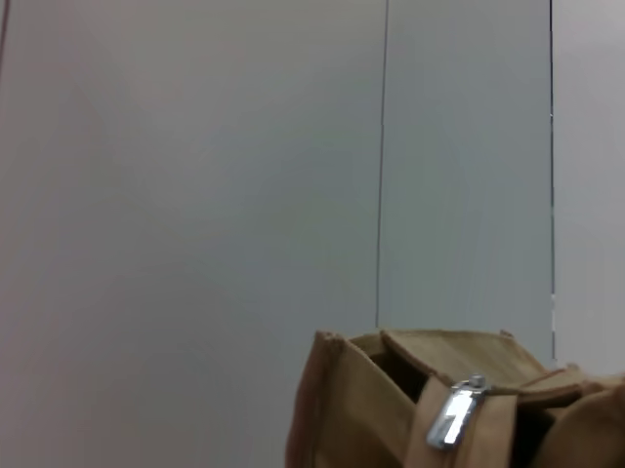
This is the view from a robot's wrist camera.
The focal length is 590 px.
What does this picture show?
It shows the top of a brown fabric item with a shiny metal zip pull, in front of pale grey panels with thin vertical seams.
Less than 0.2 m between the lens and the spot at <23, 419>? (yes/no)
no
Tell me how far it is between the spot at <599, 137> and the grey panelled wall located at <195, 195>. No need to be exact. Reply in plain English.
The grey panelled wall located at <195, 195> lies at a distance from the spot at <599, 137> of about 0.67 m.
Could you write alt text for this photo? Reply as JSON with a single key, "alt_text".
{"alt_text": "A brown fabric item with a silver zip pull in front of a plain grey panelled surface"}
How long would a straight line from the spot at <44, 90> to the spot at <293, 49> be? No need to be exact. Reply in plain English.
The segment joining the spot at <44, 90> and the spot at <293, 49> has a length of 0.24 m.
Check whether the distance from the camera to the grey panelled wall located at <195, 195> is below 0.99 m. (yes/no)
yes
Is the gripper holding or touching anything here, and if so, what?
No gripper fingers clearly visible
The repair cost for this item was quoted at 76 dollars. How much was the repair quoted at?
The repair was quoted at 76 dollars.
